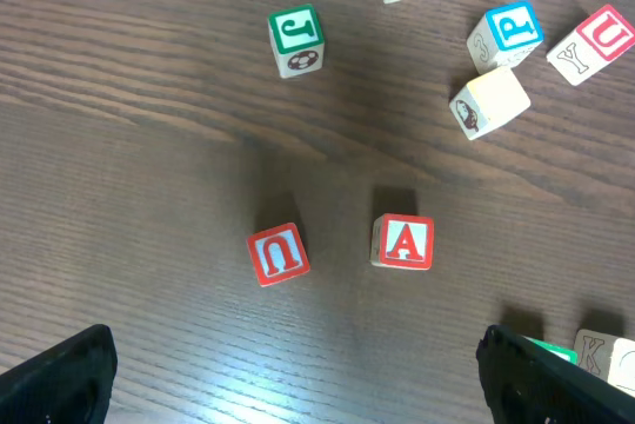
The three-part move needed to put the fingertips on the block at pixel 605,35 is 195 millimetres right, 67 millimetres up and 191 millimetres forward.
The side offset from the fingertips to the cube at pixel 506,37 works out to 134 millimetres right.
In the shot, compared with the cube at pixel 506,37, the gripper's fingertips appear lower.
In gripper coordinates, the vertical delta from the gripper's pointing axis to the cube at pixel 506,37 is 66 millimetres up.
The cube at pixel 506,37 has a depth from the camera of 236 millimetres.
